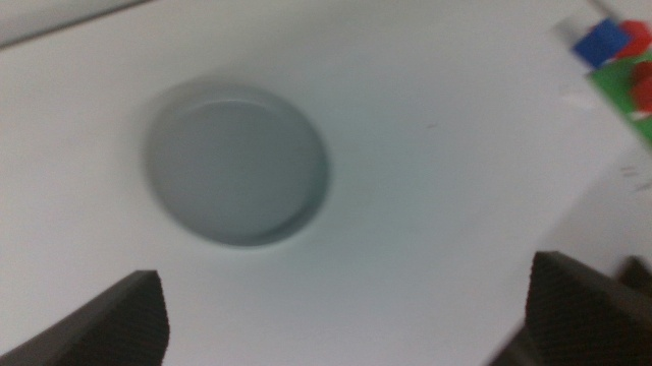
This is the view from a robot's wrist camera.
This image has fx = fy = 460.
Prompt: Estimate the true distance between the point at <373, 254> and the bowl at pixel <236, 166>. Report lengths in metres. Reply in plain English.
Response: As the crow flies, the point at <373, 254> to the bowl at pixel <236, 166> is 0.171 m.

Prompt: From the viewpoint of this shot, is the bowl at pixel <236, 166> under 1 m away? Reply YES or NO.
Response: YES.

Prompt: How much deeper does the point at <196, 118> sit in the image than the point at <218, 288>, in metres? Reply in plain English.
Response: Measured from the camera, the point at <196, 118> sits behind the point at <218, 288> by 0.071 m.

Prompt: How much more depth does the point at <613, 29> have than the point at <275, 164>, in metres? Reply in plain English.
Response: From the viewpoint, the point at <613, 29> is farther than the point at <275, 164> by approximately 0.188 m.

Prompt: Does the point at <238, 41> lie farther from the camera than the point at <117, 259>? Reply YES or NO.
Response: YES.

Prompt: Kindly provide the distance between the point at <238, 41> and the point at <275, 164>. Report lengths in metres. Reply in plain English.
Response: The point at <275, 164> lies at a distance from the point at <238, 41> of about 0.178 m.

